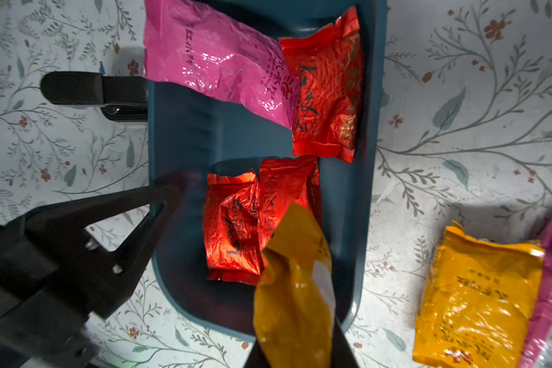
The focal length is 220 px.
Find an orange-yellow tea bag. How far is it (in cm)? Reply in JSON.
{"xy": [479, 296], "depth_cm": 14.7}
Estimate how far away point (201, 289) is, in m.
0.191
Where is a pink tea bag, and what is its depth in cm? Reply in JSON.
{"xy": [207, 53], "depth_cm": 14.5}
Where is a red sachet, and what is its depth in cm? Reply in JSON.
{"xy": [324, 55], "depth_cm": 13.7}
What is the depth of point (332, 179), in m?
0.199
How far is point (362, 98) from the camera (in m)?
0.143
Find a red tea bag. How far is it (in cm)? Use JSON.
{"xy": [288, 176], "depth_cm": 18.4}
